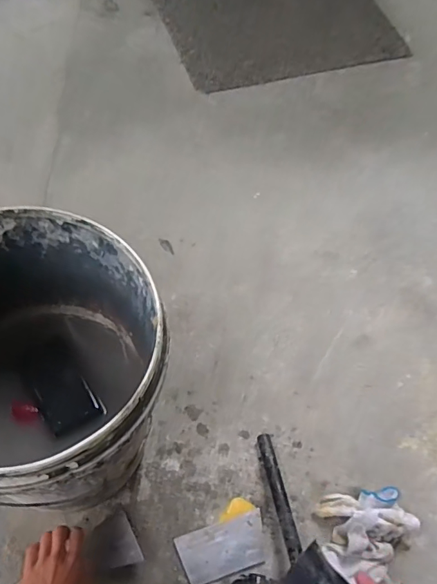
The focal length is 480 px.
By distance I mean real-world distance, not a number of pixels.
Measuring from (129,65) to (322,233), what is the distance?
24.11 inches

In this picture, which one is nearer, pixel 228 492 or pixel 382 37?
pixel 228 492

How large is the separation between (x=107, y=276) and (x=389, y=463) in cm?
55.9

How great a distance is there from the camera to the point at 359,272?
1011mm

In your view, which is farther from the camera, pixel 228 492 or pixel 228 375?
pixel 228 375

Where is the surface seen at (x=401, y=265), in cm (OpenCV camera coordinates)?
(34.4, -3.4, 103.7)

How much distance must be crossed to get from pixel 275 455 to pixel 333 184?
605 millimetres

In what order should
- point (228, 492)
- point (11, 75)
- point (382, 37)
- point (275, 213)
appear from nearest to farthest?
point (228, 492) → point (275, 213) → point (11, 75) → point (382, 37)

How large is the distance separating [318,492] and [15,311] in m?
0.545

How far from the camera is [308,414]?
2.719ft

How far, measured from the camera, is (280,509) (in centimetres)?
70.0

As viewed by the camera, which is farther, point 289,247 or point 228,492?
point 289,247

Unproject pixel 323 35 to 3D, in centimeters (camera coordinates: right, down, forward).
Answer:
(23.2, -58.9, 136.6)

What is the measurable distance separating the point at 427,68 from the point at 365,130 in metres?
0.263

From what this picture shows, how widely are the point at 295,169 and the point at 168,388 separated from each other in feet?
1.858

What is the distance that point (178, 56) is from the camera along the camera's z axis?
1256mm

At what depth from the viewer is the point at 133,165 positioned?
107.2 centimetres

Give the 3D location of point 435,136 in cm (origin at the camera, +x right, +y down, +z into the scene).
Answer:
(46.1, -31.7, 124.9)

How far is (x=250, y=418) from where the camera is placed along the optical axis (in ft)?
2.673

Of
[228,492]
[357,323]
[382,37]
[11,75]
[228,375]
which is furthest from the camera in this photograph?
[382,37]

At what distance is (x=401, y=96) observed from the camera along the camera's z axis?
1.297m

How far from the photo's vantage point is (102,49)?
1247 mm

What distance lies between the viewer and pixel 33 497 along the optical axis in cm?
51.4
